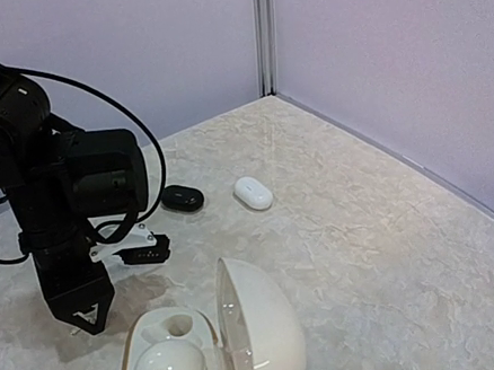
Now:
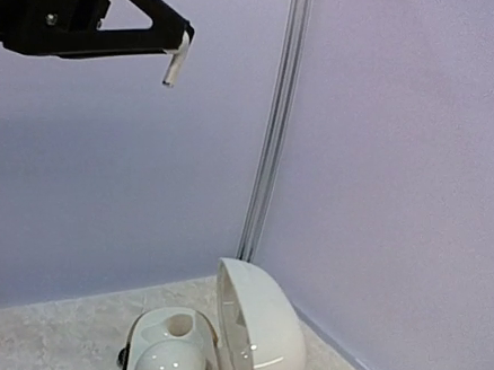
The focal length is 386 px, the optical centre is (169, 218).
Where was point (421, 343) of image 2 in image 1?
[464, 123]
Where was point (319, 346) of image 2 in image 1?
[363, 149]
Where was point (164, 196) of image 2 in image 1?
[165, 40]
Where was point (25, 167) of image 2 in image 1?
[18, 53]
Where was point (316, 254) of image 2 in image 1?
[334, 58]
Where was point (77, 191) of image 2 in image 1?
[76, 58]
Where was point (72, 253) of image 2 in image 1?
[92, 121]
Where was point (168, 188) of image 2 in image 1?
[167, 31]
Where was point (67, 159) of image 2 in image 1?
[56, 31]
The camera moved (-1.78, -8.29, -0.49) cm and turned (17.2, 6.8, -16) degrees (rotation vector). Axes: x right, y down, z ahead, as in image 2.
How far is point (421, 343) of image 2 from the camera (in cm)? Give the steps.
In image 1: (464, 123)
Lens distortion: too large to triangulate
Depth by eye ~ 52.2 cm
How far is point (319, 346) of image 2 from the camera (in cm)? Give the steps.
In image 1: (363, 149)
Lens distortion: too large to triangulate
Depth by eye ~ 65.3 cm
